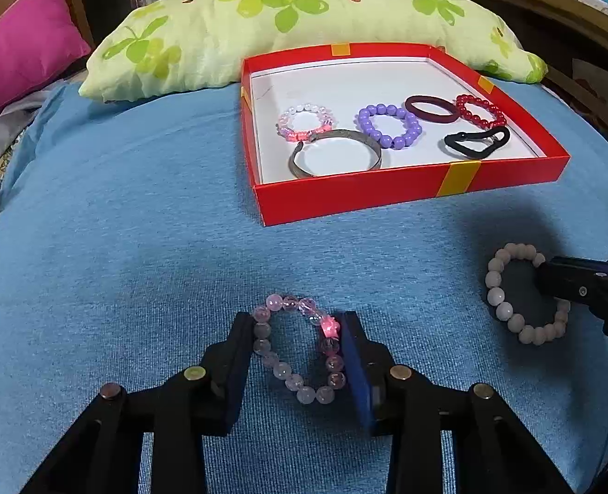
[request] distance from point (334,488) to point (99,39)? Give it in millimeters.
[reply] 1080
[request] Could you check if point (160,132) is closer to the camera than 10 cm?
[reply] No
